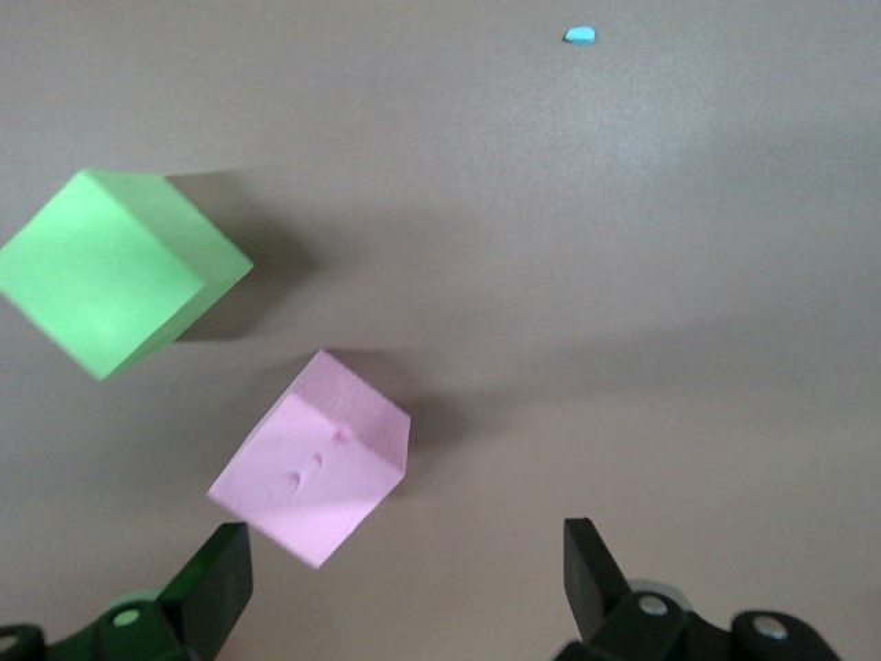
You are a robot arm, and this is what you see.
Give the vertical distance between the gripper's pointing direction and the green cube in the hand-mounted camera view.
[A] up 81 millimeters
[B] down 81 millimeters
A
Gripper needs to go left or right to reach the pink block?
[A] left
[B] right
A
Estimate depth: the pink block.
[A] 227 millimeters
[B] 373 millimeters
[C] 614 millimeters
A
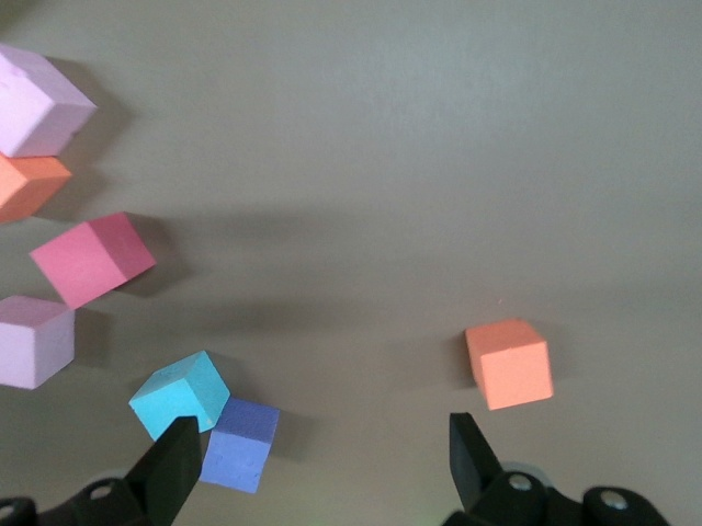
Give the vertical distance between the gripper's pointing direction and the pink block at (93,258) in the hand-mounted camera view.
[A] up 43 millimeters
[B] down 43 millimeters
A
Gripper needs to go left or right to reach the light blue cube at (189,388)?
[A] right
[B] left
B
Estimate depth: the light blue cube at (189,388).
[A] 396 millimeters
[B] 192 millimeters
[C] 45 millimeters
[D] 94 millimeters
A
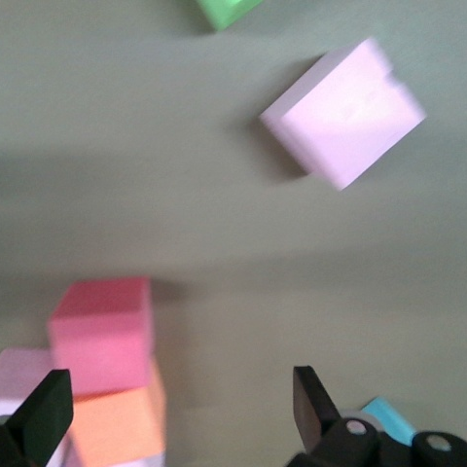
Give the vertical distance between the gripper's pointing direction and the orange block at (119,427) in the hand-mounted camera view.
[A] down 87 millimeters
[B] up 87 millimeters
A
Gripper needs to go left or right to reach the pink cube at (18,369)?
[A] left
[B] right
A
Estimate depth: the orange block at (119,427).
[A] 161 millimeters
[B] 430 millimeters
[C] 703 millimeters
[D] 264 millimeters
D
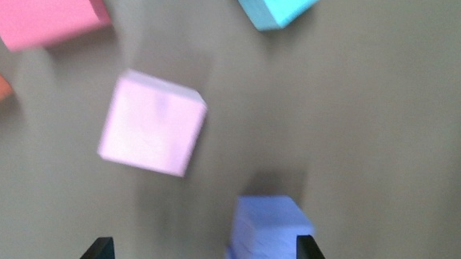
Give the vertical distance between the gripper's pointing direction and the pink block at (156,115) in the hand-mounted camera view.
[A] up 61 millimeters
[B] down 61 millimeters
A
Gripper needs to go left or right to reach the purple block at (269,221)?
[A] left
[B] right
B
Estimate depth: the pink block at (156,115).
[A] 489 millimeters
[B] 102 millimeters
[C] 1073 millimeters
[D] 223 millimeters
D
